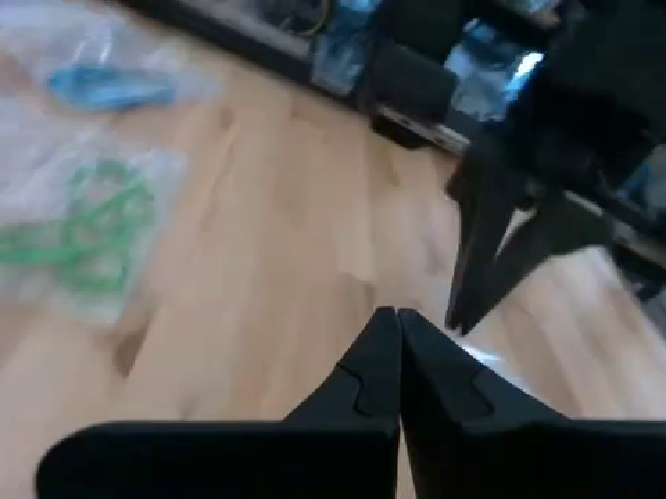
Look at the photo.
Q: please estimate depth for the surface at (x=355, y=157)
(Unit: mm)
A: Approximately 480 millimetres.
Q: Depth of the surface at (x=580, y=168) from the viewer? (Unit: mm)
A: Approximately 198 millimetres.
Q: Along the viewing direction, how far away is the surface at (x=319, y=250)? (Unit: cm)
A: Approximately 33.4 centimetres.
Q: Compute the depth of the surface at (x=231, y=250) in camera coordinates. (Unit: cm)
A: Approximately 29.4 centimetres.
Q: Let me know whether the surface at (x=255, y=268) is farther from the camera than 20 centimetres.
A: Yep.
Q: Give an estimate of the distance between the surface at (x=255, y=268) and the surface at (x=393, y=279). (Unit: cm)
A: Approximately 11.1 centimetres.
